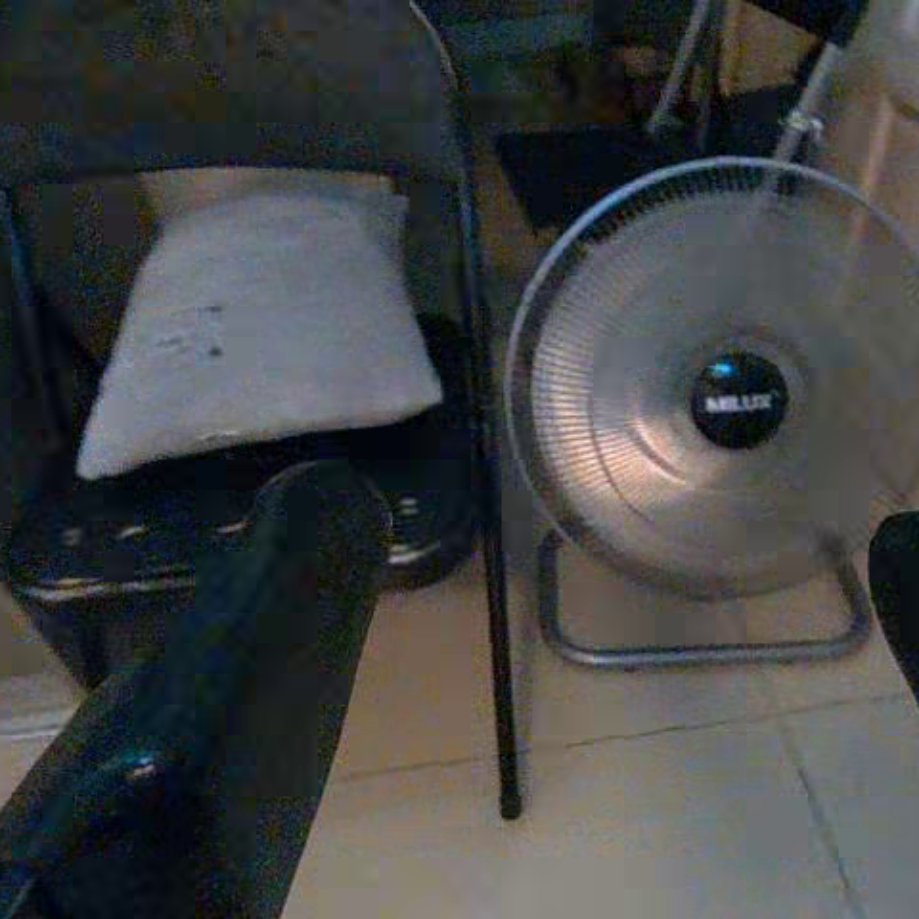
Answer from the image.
<question>To set a cup down as far from the fan as possible, which side of the image should it go on, right or left?</question>
<answer>left</answer>
<question>If the fan swapped spots with whatever lies at the centre of the frame, would the fan head right or left?</question>
<answer>left</answer>
